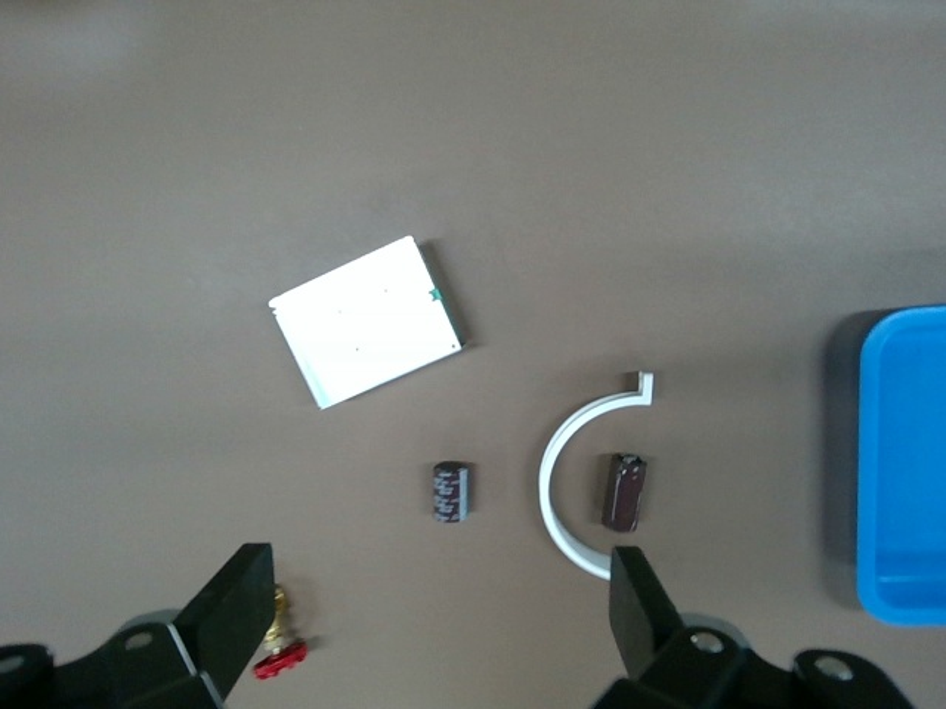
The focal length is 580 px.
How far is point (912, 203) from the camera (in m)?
0.45
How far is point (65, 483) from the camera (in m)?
0.55
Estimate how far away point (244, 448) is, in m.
0.53
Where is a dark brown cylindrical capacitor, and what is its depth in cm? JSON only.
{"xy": [625, 476], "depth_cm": 47.5}
